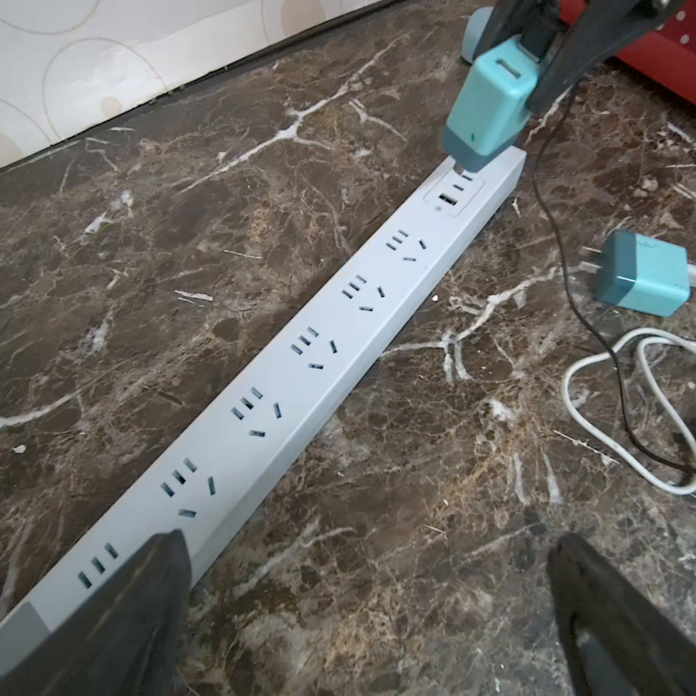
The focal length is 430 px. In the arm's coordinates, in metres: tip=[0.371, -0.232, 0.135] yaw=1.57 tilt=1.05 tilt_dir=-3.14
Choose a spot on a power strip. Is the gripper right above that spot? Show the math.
Power strip: pixel (288, 381)
Going straight down, the gripper lands at: (366, 585)
Gap right in the image ≈ -0.039 m
Gap up in the image ≈ 0.082 m
Image right, in the arm's axes = (cos(yaw), sin(yaw)) = (cos(1.57), sin(1.57)) = (0.001, 1.000)
Image up, in the arm's axes = (-sin(yaw), cos(yaw)) = (-1.000, 0.001)
Move = gap right × image right + gap up × image up = -0.039 × (0.001, 1.000) + 0.082 × (-1.000, 0.001) = (-0.082, -0.039) m
Target = tip + move = (0.371, -0.232) + (-0.082, -0.039) = (0.289, -0.271) m
Distance to move = √((-0.082)² + (-0.039)²) = 0.091 m
Lined up (within 0.02 m)? 0.091 ≥ 0.02, so no
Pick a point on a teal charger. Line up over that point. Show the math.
Teal charger: pixel (485, 107)
Going straight down, the gripper lands at: (366, 585)
Gap right in the image ≈ 0.054 m
Gap up in the image ≈ 0.166 m
Image right, in the arm's axes = (cos(yaw), sin(yaw)) = (cos(1.57), sin(1.57)) = (0.001, 1.000)
Image up, in the arm's axes = (-sin(yaw), cos(yaw)) = (-1.000, 0.001)
Move = gap right × image right + gap up × image up = 0.054 × (0.001, 1.000) + 0.166 × (-1.000, 0.001) = (-0.166, 0.054) m
Target = tip + move = (0.371, -0.232) + (-0.166, 0.054) = (0.205, -0.178) m
Distance to move = √((-0.166)² + 0.054²) = 0.175 m
Already lined up (within 0.02 m)? 0.175 ≥ 0.02, so no
